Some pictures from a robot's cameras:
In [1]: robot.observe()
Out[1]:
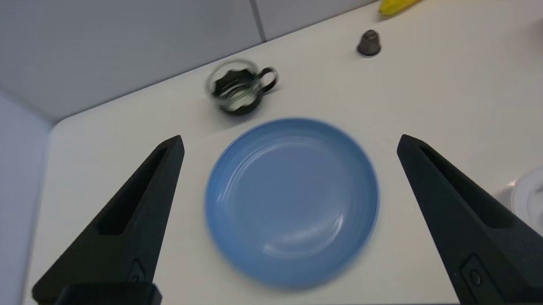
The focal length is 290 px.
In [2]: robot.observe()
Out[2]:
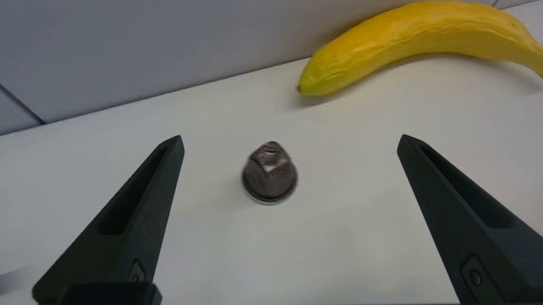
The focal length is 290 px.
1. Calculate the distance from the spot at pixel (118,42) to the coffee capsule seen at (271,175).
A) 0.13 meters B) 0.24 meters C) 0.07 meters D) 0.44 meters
A
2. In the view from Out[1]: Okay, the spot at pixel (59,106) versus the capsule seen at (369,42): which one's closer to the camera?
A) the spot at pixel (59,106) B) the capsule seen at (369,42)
B
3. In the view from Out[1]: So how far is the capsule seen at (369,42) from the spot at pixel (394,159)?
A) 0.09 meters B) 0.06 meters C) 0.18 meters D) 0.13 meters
C
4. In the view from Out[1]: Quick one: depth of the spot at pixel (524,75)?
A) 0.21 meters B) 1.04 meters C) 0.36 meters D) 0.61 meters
C
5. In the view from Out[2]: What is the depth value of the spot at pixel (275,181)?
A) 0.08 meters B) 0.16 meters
B
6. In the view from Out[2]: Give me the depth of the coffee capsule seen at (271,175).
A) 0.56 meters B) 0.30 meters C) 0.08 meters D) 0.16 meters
D
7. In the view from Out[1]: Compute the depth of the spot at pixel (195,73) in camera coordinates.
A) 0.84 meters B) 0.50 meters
B
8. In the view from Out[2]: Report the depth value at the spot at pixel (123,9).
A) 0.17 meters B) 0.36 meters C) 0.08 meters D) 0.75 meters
A
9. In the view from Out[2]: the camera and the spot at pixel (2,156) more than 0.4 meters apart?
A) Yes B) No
B
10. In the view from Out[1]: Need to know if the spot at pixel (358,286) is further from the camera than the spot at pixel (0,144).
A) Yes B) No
B
